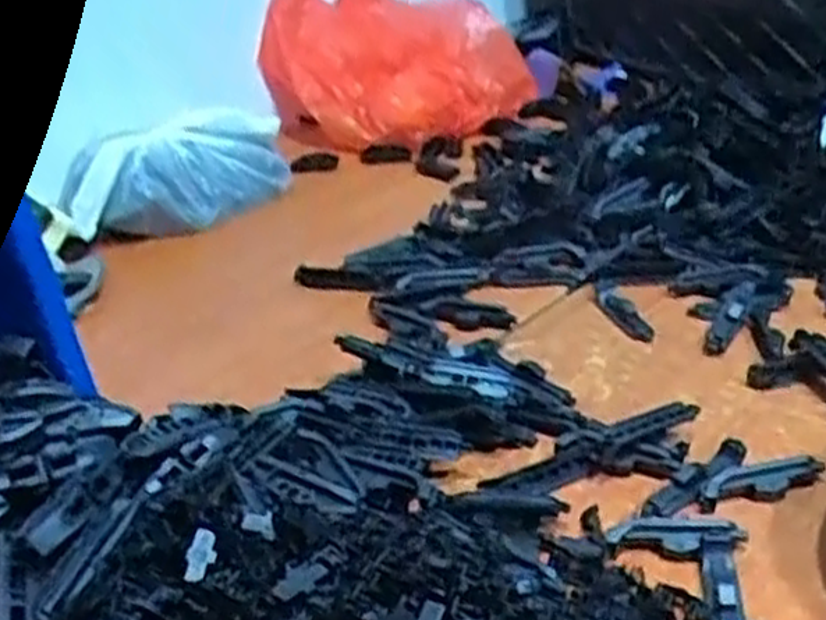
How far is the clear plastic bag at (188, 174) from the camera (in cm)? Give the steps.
Endpoints: (57, 209), (277, 142)
True span: about 21.8 cm
Span in the image = sqrt((277 - 57)^2 + (209 - 142)^2) = 230 px
Focal length: about 1060 px
Depth = focal length * true span / span in the image = 1060 * 21.8 / 230 = 100.5 cm
